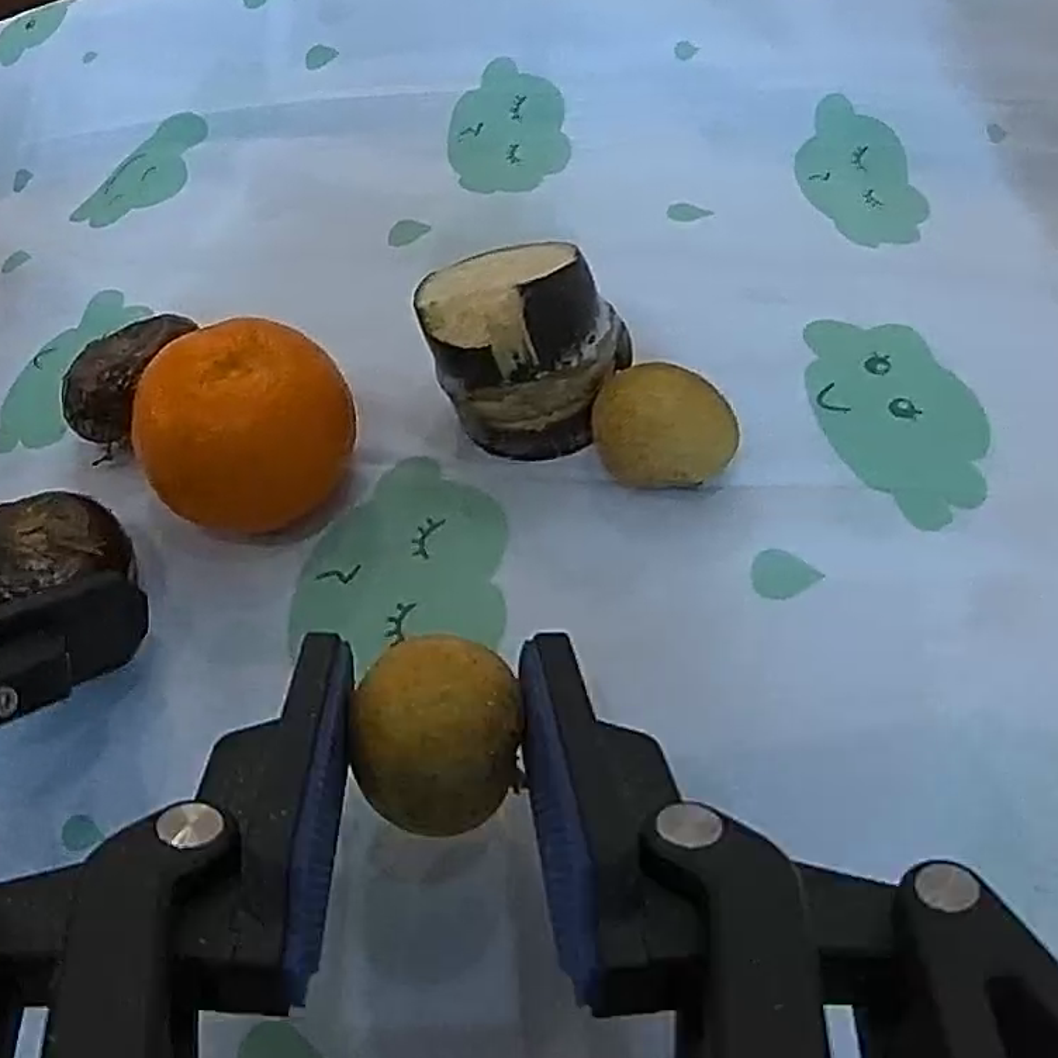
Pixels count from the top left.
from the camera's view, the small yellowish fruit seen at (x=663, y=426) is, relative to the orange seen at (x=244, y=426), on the right.
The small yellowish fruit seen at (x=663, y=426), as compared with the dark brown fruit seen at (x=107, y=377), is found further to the right in the image.
